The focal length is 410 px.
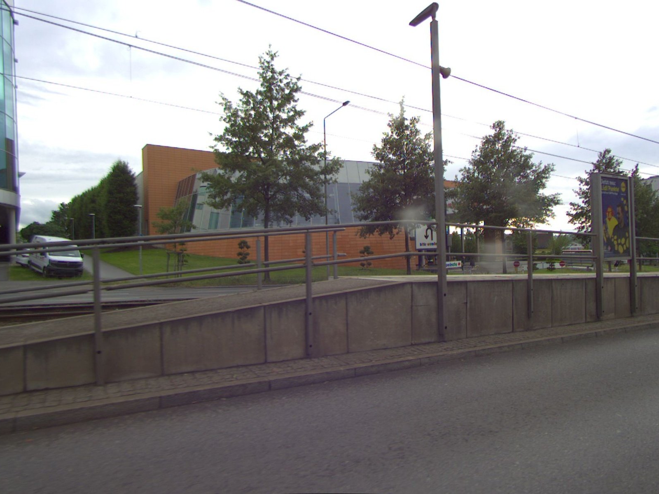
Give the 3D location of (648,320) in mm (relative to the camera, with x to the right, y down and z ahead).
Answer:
(6985, 1538, 8784)

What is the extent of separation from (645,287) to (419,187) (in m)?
20.3

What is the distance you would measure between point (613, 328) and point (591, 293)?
983mm

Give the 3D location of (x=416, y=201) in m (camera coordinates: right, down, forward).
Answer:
(6.52, -3.23, 30.27)

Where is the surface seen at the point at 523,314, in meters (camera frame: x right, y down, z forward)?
(3.65, 1.22, 7.59)

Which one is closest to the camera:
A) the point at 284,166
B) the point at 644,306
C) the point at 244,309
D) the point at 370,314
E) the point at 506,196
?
the point at 244,309

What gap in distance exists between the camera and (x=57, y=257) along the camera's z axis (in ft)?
83.9

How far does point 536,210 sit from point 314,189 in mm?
20130

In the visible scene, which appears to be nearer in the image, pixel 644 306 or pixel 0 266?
pixel 644 306

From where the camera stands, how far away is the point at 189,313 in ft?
15.4

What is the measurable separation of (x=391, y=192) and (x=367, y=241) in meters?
13.7

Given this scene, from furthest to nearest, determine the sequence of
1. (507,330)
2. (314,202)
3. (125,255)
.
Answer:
(125,255)
(314,202)
(507,330)

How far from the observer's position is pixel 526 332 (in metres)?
7.11

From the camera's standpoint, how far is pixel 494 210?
114 feet

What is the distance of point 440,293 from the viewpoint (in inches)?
252

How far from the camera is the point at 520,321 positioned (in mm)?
7538

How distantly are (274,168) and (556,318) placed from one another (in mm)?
18099

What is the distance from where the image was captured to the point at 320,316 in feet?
17.8

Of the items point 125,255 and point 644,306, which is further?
point 125,255

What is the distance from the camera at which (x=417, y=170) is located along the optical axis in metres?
29.7

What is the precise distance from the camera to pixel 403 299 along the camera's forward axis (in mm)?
6119

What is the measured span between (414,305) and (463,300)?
107 centimetres

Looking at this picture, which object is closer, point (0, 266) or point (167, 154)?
point (0, 266)
